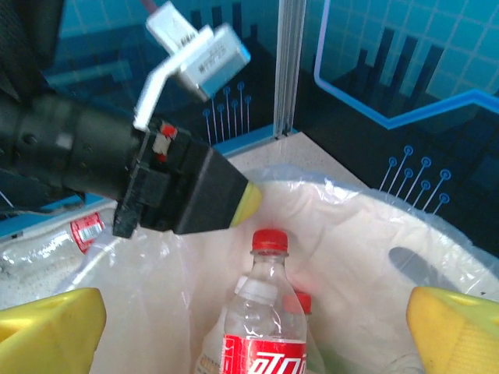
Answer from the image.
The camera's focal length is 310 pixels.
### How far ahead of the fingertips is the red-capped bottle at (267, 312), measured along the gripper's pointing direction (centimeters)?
9.4 centimeters.

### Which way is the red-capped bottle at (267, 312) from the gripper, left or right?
Right.

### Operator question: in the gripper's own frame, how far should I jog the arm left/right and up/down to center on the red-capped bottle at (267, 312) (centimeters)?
1.1 centimeters right, 10.9 centimeters down.

